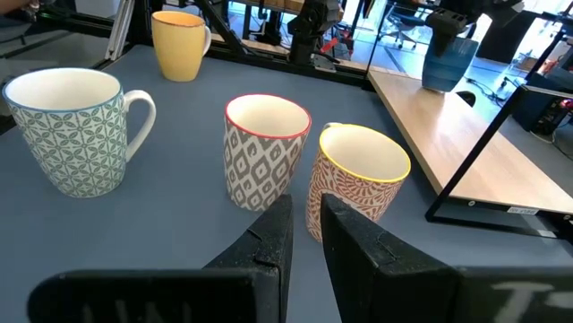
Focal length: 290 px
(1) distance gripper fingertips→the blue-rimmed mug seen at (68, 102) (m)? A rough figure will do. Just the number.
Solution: 0.28
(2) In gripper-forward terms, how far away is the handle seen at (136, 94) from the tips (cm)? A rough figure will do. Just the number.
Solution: 18
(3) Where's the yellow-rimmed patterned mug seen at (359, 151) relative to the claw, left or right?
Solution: right
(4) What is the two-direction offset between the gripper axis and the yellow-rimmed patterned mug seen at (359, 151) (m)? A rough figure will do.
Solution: right by 0.06; down by 0.03
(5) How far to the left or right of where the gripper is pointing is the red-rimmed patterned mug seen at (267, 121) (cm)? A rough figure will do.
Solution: left by 3
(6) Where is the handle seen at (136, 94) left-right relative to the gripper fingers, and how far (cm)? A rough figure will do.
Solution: left by 15
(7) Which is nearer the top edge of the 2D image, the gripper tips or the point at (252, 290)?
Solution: The gripper tips.
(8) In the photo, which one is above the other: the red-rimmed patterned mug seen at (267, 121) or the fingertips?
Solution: The red-rimmed patterned mug seen at (267, 121).
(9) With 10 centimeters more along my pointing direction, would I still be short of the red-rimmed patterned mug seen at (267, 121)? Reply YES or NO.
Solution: YES.
